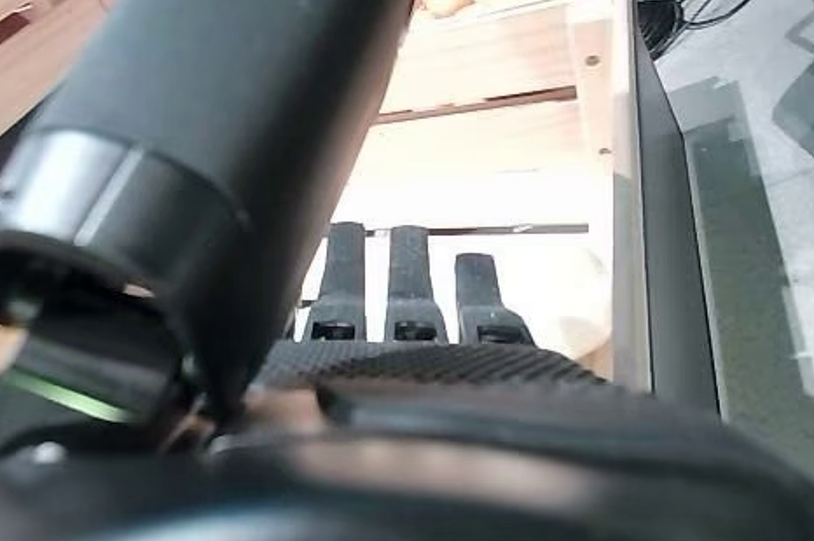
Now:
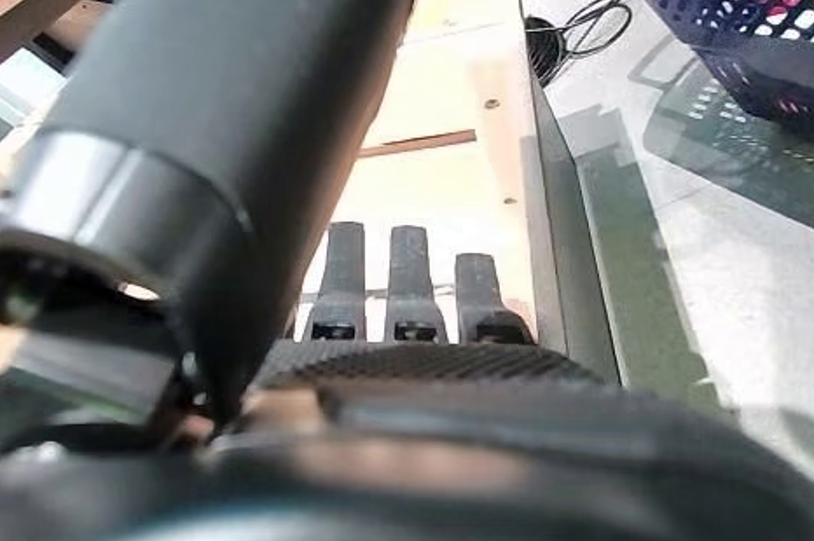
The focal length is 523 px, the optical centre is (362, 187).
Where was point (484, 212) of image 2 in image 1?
[583, 165]
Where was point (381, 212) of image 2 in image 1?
[485, 163]
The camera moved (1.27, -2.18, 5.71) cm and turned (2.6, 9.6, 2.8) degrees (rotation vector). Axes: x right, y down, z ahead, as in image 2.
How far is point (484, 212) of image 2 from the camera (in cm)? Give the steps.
Same point in image 1: (583, 165)
Lens distortion: small
Corrected for the turn = (583, 165) rotated by (-2.6, -9.6, -2.8) degrees = (485, 181)
Parallax in y = 181 - 212 = -31 px
Pixels from centre = 181 - 187 = -6 px
Depth = (focal length × move down - pixels from centre × move ahead) / parallax = (523 × (-2.18) - (-6) × 5.71) / (-31) = (-1140.14 - (-34.26)) / (-31) = -1105.88 / (-31) = 35.7 cm
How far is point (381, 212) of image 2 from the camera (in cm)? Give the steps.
Same point in image 1: (485, 163)
Lens distortion: small
Corrected for the turn = (485, 163) rotated by (-2.6, -9.6, -2.8) degrees = (394, 183)
Parallax in y = 183 - 212 = -29 px
Pixels from centre = 183 - 187 = -4 px
Depth = (focal length × move down - pixels from centre × move ahead) / parallax = (523 × (-2.18) - (-4) × 5.71) / (-29) = (-1140.14 - (-22.84)) / (-29) = -1117.3 / (-29) = 38.5 cm
